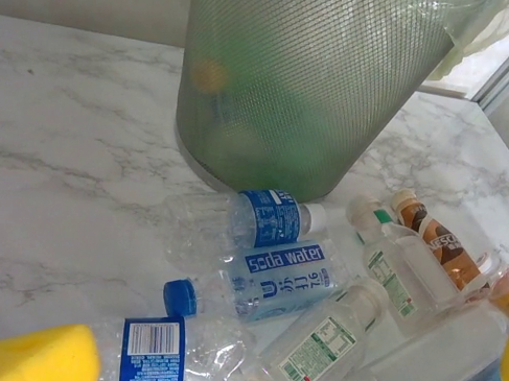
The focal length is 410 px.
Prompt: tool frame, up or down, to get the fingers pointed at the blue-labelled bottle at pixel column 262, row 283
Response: down

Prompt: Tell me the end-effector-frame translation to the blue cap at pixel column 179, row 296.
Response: left 9.5 cm, down 13.7 cm, forward 18.0 cm

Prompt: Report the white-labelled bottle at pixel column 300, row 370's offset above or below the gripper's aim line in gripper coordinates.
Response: down 17.3 cm

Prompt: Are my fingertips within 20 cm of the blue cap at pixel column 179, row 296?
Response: no

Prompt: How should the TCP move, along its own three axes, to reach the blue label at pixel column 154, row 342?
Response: left 10.0 cm, down 13.6 cm, forward 13.1 cm

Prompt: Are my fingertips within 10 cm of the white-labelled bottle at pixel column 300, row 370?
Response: no

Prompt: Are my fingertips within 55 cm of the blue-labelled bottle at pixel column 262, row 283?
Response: yes

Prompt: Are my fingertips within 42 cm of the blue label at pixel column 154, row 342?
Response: yes

